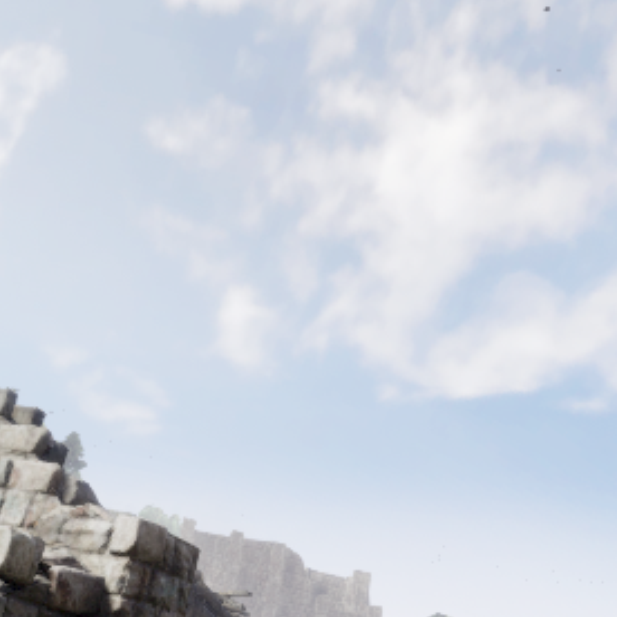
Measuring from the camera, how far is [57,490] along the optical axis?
7586mm

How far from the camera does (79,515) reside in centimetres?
687

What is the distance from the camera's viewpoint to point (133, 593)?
6.41 metres

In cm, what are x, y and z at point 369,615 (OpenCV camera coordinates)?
(567, 3027, 6952)

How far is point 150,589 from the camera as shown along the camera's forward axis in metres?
6.70

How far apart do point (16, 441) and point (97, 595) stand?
2.55 metres

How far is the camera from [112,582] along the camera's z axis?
6.35m

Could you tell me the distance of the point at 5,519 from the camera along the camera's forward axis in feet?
24.4

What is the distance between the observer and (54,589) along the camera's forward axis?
5.76 metres

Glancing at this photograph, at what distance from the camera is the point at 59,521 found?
689 centimetres

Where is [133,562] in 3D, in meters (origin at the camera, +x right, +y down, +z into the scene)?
(-1.67, 2.46, 6.45)

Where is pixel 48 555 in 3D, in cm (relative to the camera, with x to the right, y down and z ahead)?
(-238, 230, 604)

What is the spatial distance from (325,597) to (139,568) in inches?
2682

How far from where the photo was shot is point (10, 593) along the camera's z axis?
532cm
